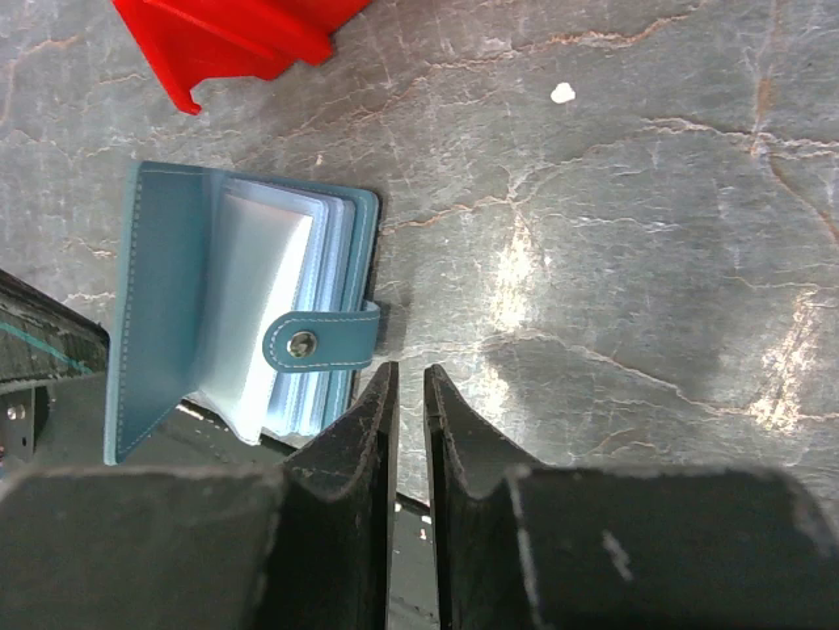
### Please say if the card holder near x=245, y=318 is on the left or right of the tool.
Left.

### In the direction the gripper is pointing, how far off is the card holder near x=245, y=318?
4.0cm.

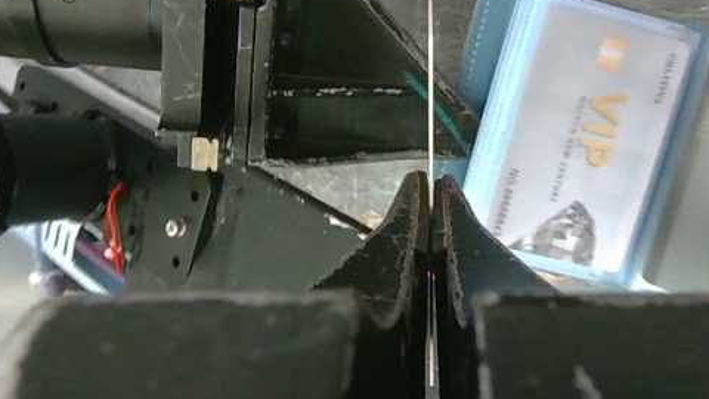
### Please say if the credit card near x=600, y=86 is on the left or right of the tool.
Right.

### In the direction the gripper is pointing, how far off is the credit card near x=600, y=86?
5.8cm.

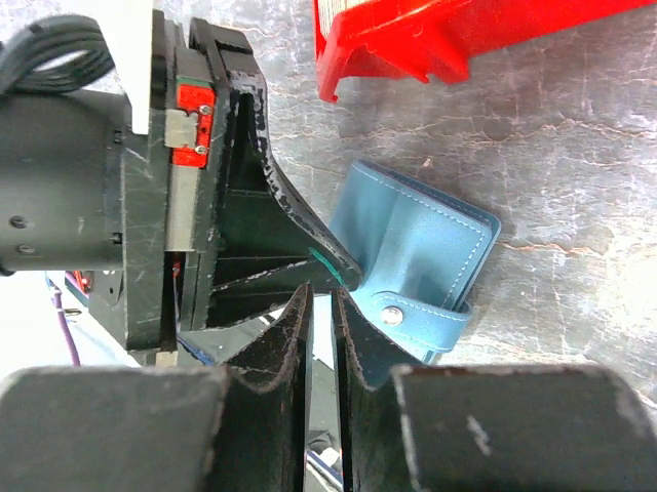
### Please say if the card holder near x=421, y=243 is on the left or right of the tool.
Right.

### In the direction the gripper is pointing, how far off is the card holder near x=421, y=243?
3.3cm.

